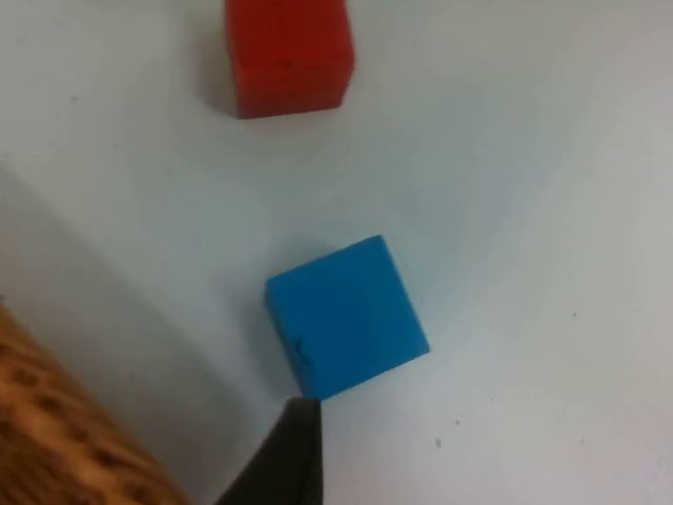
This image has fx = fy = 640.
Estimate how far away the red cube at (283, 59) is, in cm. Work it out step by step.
Actual size ≈ 4.9 cm
Endpoints: (230, 59), (353, 59)
Apparent size = 353 - 230 = 123 px
Depth = focal length * actual size / apparent size = 640 * 4.9 / 123 = 25.5 cm
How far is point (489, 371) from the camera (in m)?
0.293
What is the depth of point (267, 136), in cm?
29.9
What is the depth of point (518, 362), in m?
0.295
